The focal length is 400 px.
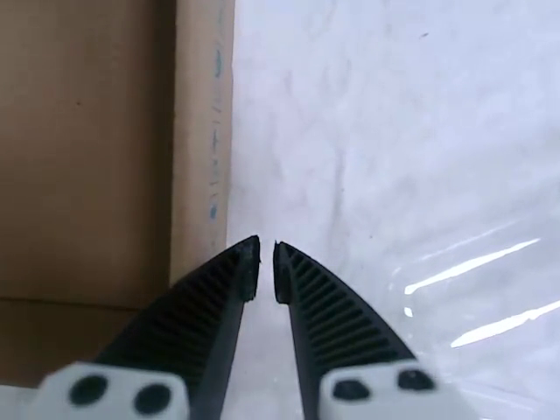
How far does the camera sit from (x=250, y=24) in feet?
0.49

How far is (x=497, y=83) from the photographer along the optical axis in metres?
0.14

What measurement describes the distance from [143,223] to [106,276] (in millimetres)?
27

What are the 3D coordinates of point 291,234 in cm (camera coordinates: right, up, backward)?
(0.7, -1.2, -15.6)

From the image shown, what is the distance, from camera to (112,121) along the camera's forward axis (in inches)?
5.88

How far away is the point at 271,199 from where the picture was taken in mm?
155

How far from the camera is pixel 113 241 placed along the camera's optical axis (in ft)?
0.51

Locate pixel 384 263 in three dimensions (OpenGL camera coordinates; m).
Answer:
(0.042, -0.023, -0.154)

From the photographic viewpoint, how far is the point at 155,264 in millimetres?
156

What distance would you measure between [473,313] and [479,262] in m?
0.02

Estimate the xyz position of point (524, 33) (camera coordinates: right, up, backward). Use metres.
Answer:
(0.089, 0.061, -0.141)

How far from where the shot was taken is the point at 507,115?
5.66 inches

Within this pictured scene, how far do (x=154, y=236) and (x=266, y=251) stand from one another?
44 millimetres

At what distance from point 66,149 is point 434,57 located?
141 millimetres

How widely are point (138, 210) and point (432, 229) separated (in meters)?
0.11

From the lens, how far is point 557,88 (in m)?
0.14

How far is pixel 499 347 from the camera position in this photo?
0.15 m

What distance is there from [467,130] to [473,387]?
10.0 centimetres
